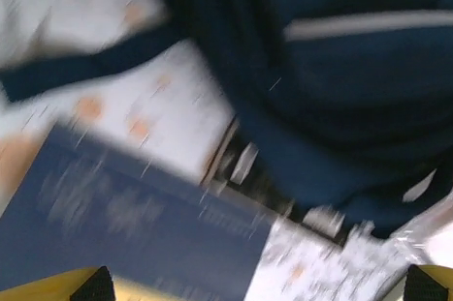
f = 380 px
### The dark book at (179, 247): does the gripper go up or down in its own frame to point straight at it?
You'd move down.

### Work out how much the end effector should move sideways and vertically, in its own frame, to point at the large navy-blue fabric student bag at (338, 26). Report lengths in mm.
It's 57mm right and 32mm up.

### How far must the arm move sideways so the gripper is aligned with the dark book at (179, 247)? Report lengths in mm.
Should be 58mm left.

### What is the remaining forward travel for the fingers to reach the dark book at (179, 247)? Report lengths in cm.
Something like 15cm.

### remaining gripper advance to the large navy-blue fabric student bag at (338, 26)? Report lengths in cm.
About 21cm, forward only.

